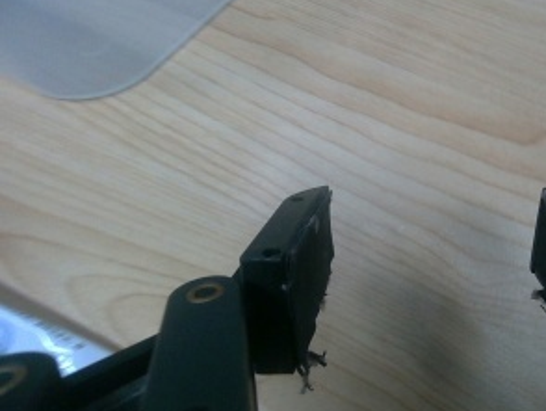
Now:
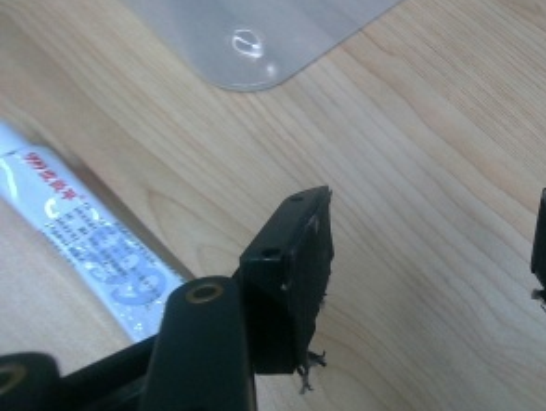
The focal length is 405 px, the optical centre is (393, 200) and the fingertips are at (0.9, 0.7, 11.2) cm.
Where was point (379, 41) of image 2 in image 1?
[252, 10]
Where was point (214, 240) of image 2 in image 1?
[91, 268]
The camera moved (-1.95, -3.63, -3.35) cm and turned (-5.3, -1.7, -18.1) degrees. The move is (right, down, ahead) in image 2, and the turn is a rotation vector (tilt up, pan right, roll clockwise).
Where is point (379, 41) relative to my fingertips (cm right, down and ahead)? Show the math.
In image 1: (252, 10)
Lens distortion: small
Corrected for the turn = (252, 10) rotated by (5.3, 1.7, 18.1) degrees = (333, -71)
Parallax in y = -71 - 41 = -112 px
Pixels from centre = -71 - 200 = -271 px
Depth = (focal length * move down - pixels from centre * move ahead) / parallax = (405 * (-3.63) - (-271) * (-3.35)) / (-112) = (-1470.15 - 907.85) / (-112) = -2378 / (-112) = 21.2 cm
Right of the camera = (x - centre x) * depth / focal length = (379 - 393) * 21.2 / 405 = -0.7 cm
Down from the camera = (y - centre y) * depth / focal length = (41 - 200) * 21.2 / 405 = -8.3 cm
From the fingertips = (right, down, depth) - fingertips = (-0.7, -8.3, 21.2) - (0.9, 0.7, 11.2) = (-1.6, -9.0, 10.0) cm
Between the fingers? no
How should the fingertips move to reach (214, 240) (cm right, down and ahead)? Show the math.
In image 1: (91, 268)
Lens distortion: small
Corrected for the turn = (91, 268) rotated by (5.3, 1.7, 18.1) degrees = (109, 137)
Parallax in x = 109 - 214 = -105 px
Pixels from centre = 109 - 393 = -284 px
Depth = (focal length * move right - pixels from centre * move ahead) / parallax = (405 * (-1.95) - (-284) * (-3.35)) / (-105) = (-789.75 - 951.4) / (-105) = -1741.15 / (-105) = 16.6 cm
Right of the camera = (x - centre x) * depth / focal length = (214 - 393) * 16.6 / 405 = -7.3 cm
Down from the camera = (y - centre y) * depth / focal length = (240 - 200) * 16.6 / 405 = 1.6 cm
From the fingertips = (right, down, depth) - fingertips = (-7.3, 1.6, 16.6) - (0.9, 0.7, 11.2) = (-8.2, 0.9, 5.4) cm
Between the fingers? no
